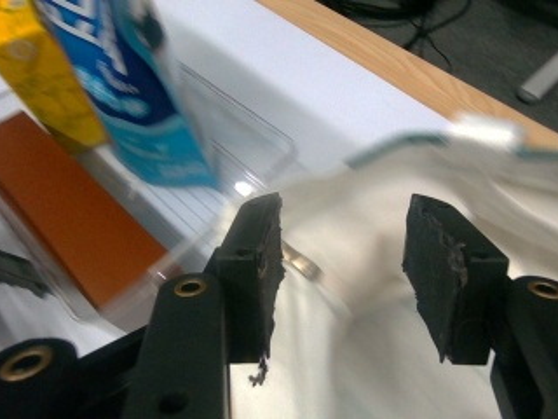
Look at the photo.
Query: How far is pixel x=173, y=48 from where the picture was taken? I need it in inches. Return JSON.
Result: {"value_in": 16.9}
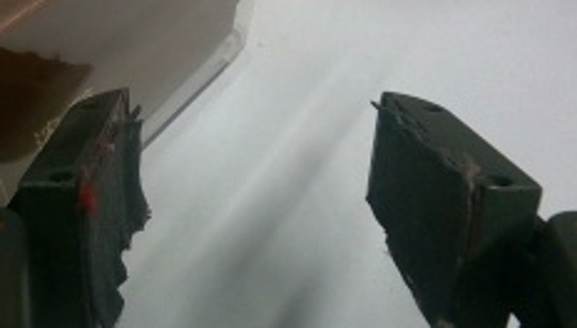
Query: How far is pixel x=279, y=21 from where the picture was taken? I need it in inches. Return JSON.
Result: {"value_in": 7.0}
